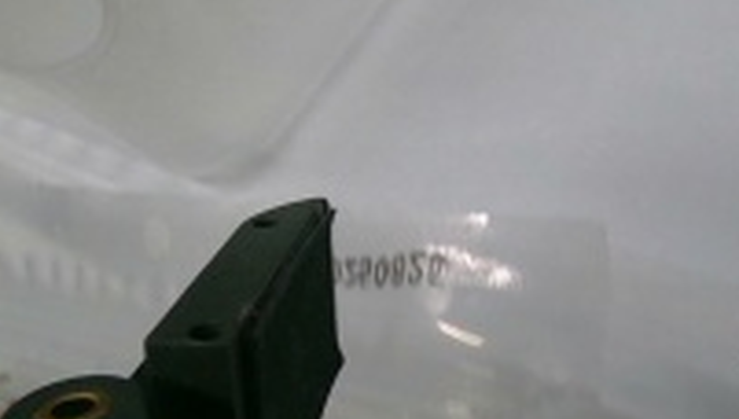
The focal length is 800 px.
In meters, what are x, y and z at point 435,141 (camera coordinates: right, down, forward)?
(0.016, -0.016, 0.184)

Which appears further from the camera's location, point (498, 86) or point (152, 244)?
point (152, 244)

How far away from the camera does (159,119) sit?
190mm

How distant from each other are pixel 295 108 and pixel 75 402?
14.3cm

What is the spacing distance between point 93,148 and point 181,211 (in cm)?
5.5

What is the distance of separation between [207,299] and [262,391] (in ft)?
0.04

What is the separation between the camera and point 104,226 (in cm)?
22.9

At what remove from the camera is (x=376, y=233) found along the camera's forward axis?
178 millimetres

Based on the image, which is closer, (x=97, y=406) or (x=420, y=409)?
(x=97, y=406)

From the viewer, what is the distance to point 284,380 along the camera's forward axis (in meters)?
0.08

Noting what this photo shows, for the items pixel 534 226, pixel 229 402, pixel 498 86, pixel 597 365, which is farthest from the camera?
pixel 498 86

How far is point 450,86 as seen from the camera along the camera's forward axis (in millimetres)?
193

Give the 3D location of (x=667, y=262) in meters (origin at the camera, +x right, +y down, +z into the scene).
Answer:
(0.054, 0.010, 0.138)

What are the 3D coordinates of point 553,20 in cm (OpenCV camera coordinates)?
(4.4, -4.5, 18.9)

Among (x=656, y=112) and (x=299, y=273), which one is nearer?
(x=299, y=273)

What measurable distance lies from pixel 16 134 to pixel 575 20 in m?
0.19

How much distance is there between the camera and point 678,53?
6.48 inches

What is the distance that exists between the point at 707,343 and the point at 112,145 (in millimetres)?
184

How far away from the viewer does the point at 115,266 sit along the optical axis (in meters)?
0.22

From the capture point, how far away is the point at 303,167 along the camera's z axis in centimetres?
20.2

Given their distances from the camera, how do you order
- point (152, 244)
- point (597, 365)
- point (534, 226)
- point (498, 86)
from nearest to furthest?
point (597, 365), point (534, 226), point (498, 86), point (152, 244)

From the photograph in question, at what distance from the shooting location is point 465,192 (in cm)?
17.2

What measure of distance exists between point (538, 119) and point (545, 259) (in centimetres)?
3.7
